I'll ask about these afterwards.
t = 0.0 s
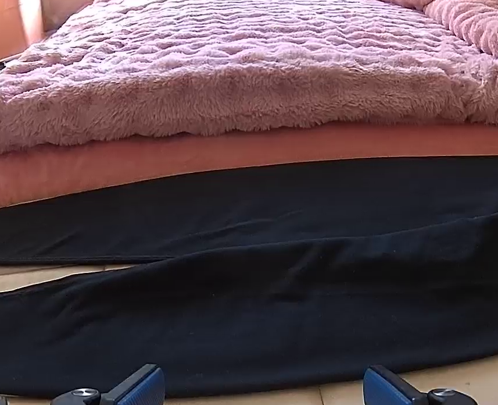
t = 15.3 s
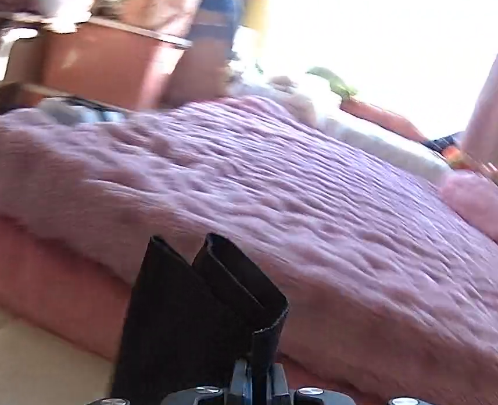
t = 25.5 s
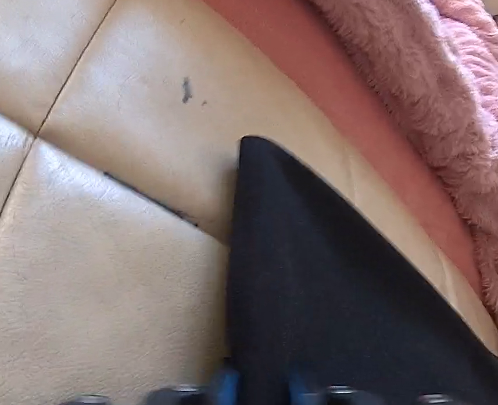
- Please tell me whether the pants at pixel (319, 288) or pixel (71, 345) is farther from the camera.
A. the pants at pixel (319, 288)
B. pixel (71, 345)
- A.
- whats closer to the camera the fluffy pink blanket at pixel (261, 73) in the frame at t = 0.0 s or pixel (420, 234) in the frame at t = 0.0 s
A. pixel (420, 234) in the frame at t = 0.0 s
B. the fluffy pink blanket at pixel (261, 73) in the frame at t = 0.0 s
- A.
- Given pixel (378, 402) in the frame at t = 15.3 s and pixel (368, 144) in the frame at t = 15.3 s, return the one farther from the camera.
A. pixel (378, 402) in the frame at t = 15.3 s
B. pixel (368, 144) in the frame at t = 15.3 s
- B.
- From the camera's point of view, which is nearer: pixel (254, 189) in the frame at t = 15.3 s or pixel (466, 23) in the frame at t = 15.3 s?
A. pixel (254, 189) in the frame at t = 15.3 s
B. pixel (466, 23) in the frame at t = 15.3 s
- A.
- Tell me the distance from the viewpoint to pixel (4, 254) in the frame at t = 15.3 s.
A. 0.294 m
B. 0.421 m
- B.
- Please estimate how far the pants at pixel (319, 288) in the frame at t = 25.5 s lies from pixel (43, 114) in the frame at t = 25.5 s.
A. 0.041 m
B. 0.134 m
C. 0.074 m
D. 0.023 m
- B.
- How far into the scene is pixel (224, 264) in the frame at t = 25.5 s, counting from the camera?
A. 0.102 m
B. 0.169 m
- B.
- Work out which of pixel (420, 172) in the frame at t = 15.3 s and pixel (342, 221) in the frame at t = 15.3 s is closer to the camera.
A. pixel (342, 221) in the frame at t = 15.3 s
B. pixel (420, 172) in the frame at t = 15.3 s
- A.
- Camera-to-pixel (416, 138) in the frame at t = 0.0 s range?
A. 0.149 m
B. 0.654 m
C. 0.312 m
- B.
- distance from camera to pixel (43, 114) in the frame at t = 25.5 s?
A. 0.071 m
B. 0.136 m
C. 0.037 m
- B.
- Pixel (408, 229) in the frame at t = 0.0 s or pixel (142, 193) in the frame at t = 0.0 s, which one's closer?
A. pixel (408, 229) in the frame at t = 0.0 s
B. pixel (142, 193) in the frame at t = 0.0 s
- A.
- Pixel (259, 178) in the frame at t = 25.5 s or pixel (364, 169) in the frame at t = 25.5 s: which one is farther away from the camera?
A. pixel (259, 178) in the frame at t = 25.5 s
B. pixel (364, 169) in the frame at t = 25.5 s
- B.
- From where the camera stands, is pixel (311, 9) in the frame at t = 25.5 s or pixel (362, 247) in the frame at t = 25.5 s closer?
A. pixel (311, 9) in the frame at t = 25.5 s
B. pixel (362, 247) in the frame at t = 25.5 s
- B.
